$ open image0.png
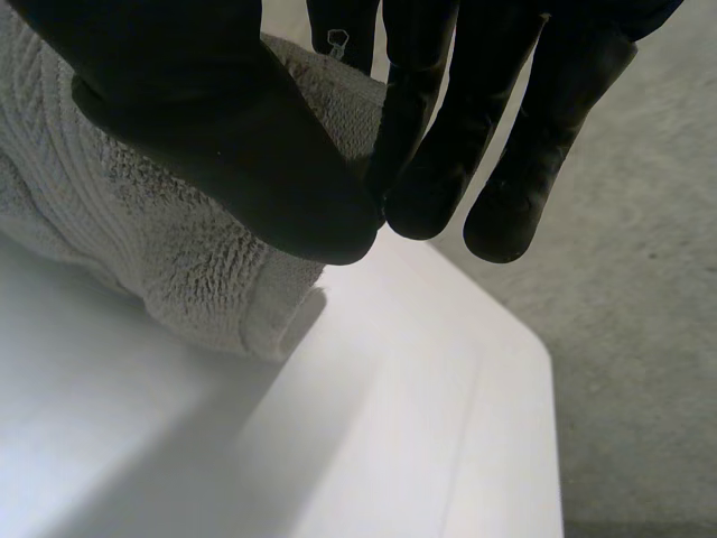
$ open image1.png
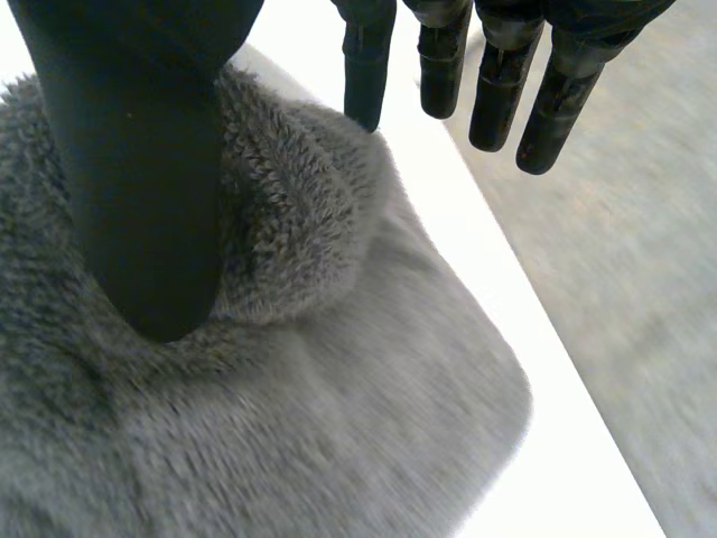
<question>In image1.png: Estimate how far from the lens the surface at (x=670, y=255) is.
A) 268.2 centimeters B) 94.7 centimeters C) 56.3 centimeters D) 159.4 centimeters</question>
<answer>C</answer>
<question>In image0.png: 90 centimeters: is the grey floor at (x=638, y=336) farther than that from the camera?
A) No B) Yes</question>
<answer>A</answer>
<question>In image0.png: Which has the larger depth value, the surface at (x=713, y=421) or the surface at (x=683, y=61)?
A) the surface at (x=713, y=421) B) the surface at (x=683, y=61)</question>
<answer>A</answer>
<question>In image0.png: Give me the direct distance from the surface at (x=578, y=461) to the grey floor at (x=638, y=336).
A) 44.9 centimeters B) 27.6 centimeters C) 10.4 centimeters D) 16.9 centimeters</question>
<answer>B</answer>
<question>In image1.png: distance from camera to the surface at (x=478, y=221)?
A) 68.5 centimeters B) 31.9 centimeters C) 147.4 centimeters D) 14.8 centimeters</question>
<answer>A</answer>
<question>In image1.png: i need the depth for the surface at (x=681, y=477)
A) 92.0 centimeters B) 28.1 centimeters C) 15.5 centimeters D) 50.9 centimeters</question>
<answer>D</answer>
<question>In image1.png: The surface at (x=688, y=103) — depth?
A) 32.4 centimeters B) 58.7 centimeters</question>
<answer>B</answer>
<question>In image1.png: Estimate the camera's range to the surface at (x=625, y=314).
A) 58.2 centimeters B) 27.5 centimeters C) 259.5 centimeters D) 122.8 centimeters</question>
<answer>A</answer>
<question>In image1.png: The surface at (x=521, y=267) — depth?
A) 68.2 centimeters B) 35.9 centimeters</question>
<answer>A</answer>
